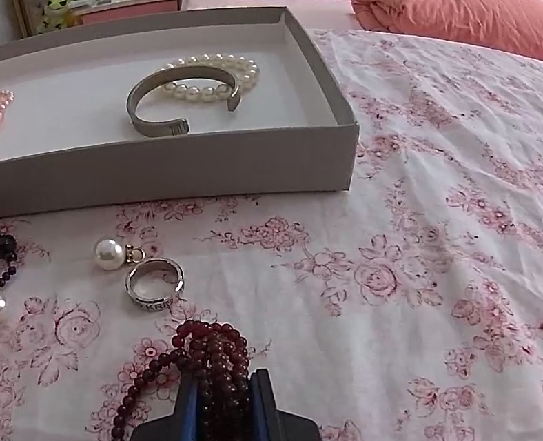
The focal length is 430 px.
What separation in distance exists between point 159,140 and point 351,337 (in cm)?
10.3

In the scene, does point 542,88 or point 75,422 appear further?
point 542,88

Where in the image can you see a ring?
[155,284]

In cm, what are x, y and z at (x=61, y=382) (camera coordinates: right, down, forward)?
(-6.8, 5.2, 12.0)

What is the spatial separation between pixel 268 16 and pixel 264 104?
0.120 meters

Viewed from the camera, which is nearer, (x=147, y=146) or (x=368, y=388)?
(x=368, y=388)

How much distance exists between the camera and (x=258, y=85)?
10.60 inches

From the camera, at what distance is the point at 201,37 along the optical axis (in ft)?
1.050

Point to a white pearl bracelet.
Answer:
(206, 94)

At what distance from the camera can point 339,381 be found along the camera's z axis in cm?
12.5

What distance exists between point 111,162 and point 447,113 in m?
0.209

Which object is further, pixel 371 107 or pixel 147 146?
pixel 371 107

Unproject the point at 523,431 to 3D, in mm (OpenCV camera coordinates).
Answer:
(86, 65, 110)

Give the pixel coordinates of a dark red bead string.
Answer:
(219,384)

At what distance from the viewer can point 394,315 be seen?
144 mm

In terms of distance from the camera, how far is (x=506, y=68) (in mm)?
355

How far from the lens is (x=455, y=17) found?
939 millimetres

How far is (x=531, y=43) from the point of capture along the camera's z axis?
3.084 ft

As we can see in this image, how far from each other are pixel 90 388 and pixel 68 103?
0.700ft

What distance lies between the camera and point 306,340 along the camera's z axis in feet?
0.447
